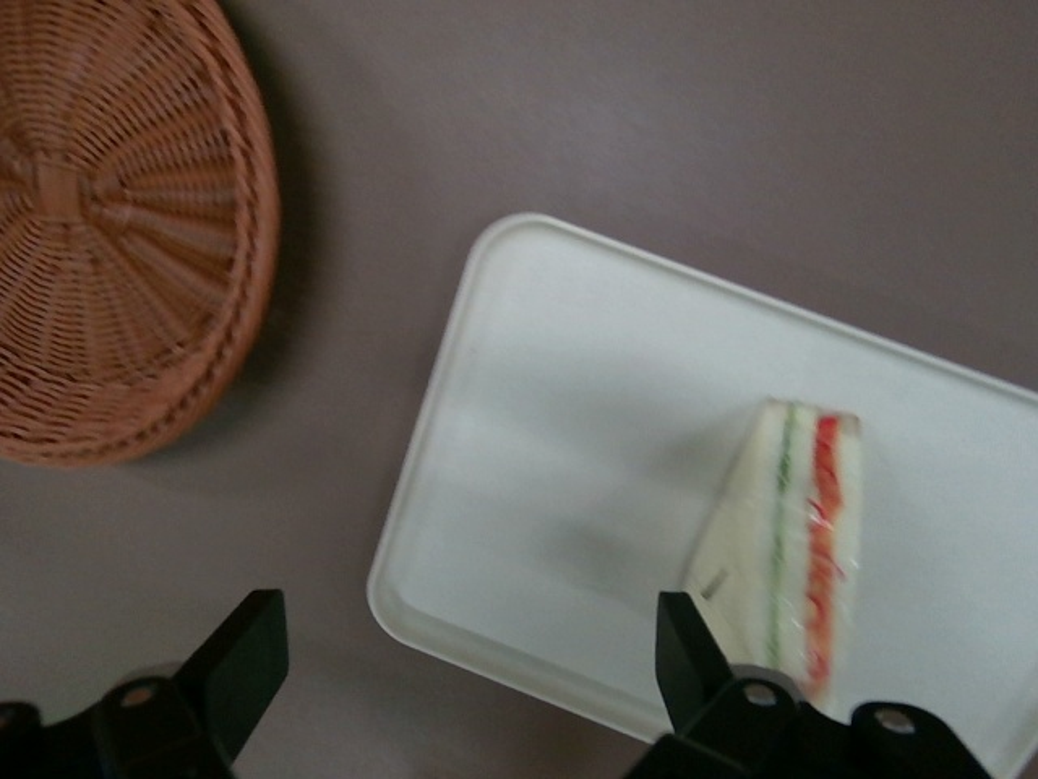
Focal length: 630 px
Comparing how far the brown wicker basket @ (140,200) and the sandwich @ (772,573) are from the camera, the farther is the brown wicker basket.
